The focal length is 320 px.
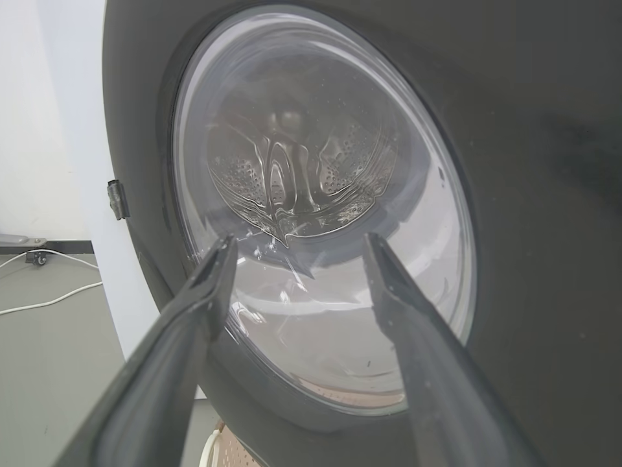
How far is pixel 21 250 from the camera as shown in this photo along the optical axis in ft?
3.276

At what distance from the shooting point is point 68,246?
3.423ft

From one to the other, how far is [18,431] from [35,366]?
0.156 metres

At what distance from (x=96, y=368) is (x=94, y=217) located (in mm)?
456

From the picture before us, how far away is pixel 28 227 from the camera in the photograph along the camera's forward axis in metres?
1.000

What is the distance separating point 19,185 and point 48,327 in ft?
1.563

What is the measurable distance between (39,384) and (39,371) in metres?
0.037

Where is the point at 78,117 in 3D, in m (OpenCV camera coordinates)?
(-0.269, -0.133, 0.352)

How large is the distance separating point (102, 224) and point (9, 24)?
0.773 metres

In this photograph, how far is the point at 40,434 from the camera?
1.813ft

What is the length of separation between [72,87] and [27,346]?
70.2 cm

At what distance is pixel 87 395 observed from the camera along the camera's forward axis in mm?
626

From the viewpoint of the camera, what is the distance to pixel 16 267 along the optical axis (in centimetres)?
97.1

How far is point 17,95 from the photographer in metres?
0.811

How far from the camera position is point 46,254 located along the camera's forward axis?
1021 mm

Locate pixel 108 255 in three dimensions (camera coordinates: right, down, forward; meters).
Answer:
(-0.285, 0.032, 0.441)

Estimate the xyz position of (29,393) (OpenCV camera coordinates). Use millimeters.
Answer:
(-574, 326, 621)

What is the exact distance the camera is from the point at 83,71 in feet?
1.082
